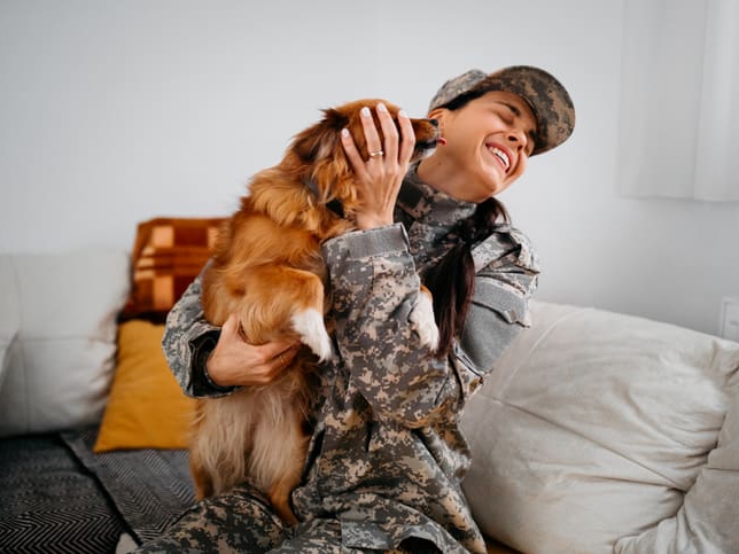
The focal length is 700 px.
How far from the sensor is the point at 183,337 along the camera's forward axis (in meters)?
1.49

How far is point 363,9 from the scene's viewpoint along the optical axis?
3.01 m

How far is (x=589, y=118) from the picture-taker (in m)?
2.36

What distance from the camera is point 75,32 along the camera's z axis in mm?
2585

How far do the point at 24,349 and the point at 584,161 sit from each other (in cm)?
202

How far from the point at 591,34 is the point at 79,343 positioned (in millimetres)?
2033

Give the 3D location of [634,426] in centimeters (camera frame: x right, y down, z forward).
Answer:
(58, 33, 153)

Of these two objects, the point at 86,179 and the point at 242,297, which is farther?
the point at 86,179

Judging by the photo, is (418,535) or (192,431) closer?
(418,535)

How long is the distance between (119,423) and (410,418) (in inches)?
55.0

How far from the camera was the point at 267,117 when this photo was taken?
2929 millimetres

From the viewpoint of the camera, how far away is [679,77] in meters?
2.02

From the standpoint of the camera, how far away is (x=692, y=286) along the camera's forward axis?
204 centimetres

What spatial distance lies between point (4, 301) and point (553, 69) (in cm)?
203

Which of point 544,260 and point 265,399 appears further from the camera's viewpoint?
point 544,260

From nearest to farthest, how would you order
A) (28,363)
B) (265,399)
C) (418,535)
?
(418,535) → (265,399) → (28,363)

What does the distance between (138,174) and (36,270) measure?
545 mm

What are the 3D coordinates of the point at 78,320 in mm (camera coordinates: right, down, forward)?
(-1021, 153, 2456)

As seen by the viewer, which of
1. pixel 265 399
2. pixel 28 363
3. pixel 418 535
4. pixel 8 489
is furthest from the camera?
pixel 28 363

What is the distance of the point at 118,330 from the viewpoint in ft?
8.50

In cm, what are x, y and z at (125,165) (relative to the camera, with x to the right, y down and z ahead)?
(-95, -44, 274)

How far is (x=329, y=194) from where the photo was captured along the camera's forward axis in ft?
4.67

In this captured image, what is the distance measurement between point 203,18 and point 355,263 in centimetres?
187
